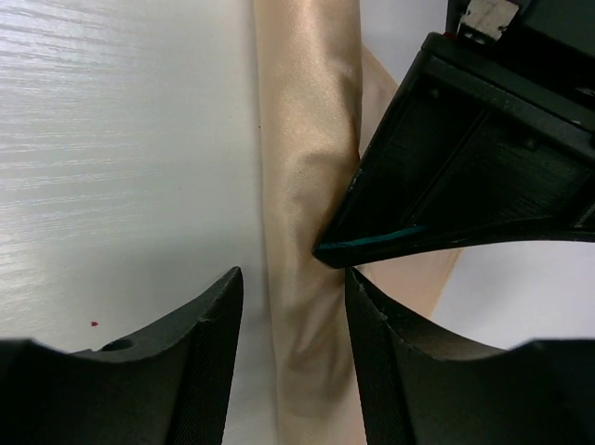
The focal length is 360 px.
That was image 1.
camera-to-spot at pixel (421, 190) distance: 119 mm
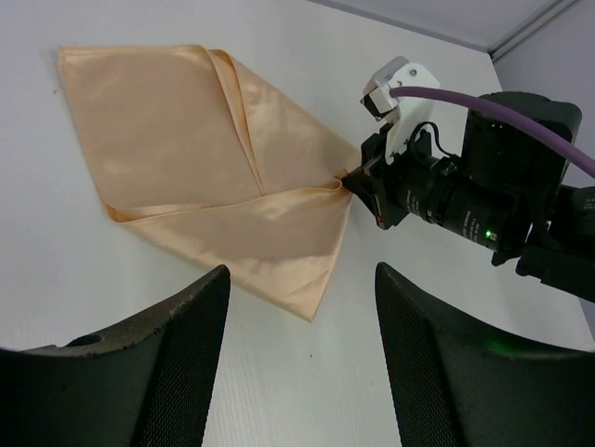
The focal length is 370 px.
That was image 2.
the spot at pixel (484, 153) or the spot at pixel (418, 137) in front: the spot at pixel (484, 153)
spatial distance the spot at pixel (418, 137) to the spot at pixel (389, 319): 255 mm
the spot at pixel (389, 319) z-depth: 126 mm
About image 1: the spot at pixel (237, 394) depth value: 160 mm
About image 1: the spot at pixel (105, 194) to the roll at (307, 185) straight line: 71 mm
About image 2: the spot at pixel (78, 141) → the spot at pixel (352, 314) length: 331 mm
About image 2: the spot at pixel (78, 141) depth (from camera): 334 mm
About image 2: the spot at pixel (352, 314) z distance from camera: 420 mm
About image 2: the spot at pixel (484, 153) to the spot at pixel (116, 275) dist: 313 mm
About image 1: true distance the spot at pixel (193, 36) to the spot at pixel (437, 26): 135 mm
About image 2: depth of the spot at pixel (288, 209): 416 mm
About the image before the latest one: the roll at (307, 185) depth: 137 mm
